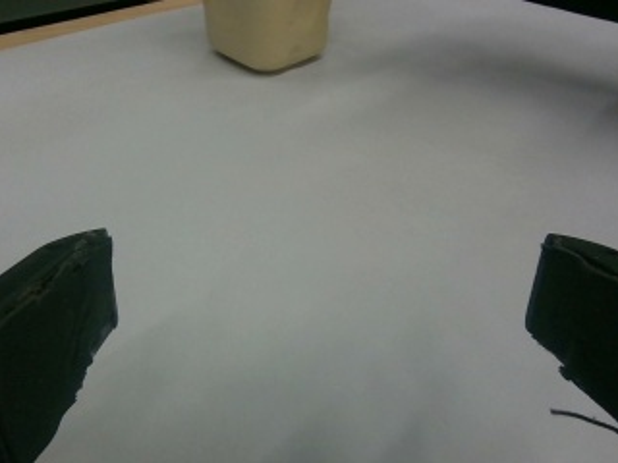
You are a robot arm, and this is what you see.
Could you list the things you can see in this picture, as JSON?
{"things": ["two dark gripper fingers", "white tabletop or surface", "tan object with rounded lower corners, partly out of frame", "thin dark strand or wire"]}
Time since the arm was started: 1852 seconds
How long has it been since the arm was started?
It has been 1852 seconds since the arm was started.
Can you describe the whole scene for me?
Two dark gripper fingers with rough edges reach in from the left and right over a mostly bare, whitish surface. A tan object with rounded lower corners stands near the top, cut off by the edge of the photo. Soft shadows fall across the surface, and a thin dark strand shows at the lower right.
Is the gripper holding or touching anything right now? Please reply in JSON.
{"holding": null, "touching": null}
Which is nearer to the camera, would you say: the spot at x=58, y=163 or the spot near x=267, y=33?
The spot at x=58, y=163
